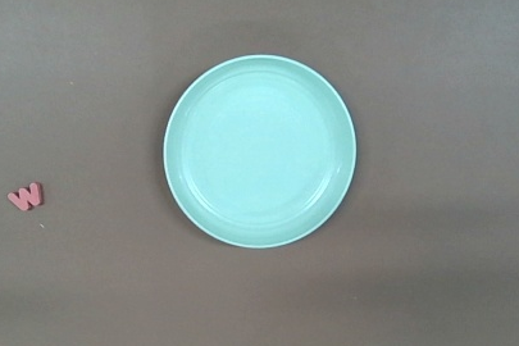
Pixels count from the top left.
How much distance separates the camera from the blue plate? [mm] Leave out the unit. 527
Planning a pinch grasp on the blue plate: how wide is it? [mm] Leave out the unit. 198
